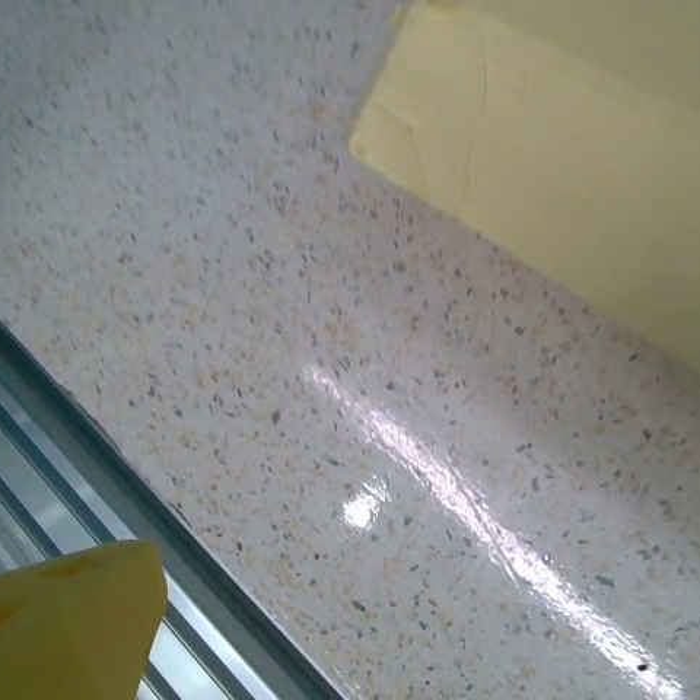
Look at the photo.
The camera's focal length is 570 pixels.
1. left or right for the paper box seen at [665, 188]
My answer: right.
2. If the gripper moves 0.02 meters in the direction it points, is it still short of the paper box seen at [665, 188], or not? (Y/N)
Y
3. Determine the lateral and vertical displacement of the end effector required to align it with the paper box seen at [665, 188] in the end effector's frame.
Shift 0.044 meters right and 0.052 meters up.
